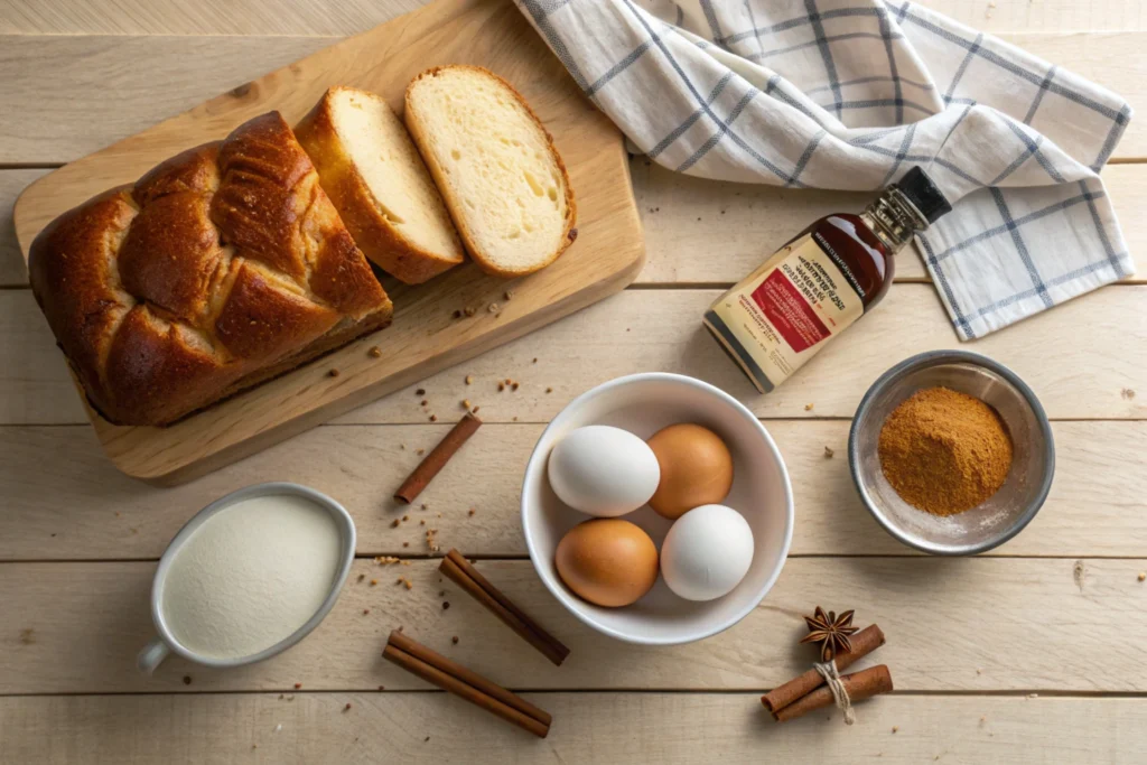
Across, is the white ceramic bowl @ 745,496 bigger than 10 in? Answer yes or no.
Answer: no
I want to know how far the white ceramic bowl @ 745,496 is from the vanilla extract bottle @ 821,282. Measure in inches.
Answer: ~5 in
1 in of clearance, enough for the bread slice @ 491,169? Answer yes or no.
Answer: no
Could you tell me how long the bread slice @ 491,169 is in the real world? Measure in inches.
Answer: ~5 in
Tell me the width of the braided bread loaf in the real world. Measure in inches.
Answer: ~5 in
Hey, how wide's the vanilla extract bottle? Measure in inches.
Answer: ~2 in
